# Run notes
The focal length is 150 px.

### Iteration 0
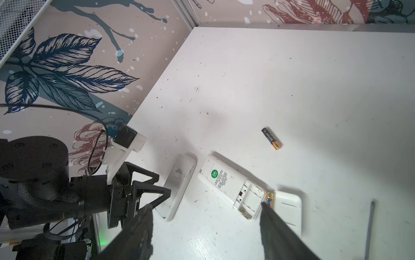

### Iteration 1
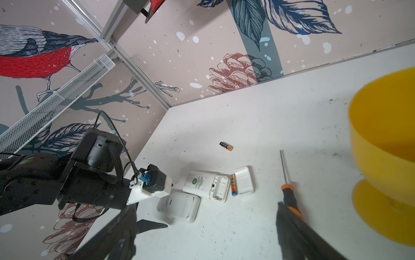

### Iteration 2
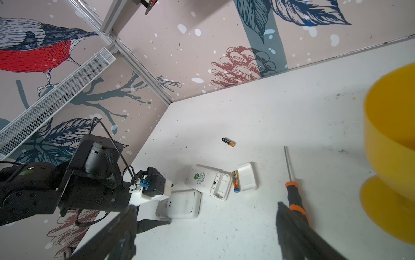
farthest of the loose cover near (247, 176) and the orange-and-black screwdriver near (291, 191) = The loose cover
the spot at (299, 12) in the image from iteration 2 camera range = 14.1 inches
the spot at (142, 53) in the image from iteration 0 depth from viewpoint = 22.5 inches
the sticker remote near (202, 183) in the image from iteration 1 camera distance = 13.9 inches
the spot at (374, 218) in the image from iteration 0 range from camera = 6.8 inches
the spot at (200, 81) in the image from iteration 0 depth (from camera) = 17.3 inches
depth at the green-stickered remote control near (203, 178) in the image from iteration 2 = 13.7 inches
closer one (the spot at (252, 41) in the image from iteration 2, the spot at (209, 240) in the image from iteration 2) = The spot at (209, 240) in the image from iteration 2
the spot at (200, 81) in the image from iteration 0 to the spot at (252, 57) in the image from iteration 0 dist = 6.0 inches
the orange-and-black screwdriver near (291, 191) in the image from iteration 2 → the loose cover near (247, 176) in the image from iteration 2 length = 3.5 inches
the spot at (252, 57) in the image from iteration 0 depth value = 14.5 inches
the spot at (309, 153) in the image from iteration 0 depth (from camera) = 9.0 inches
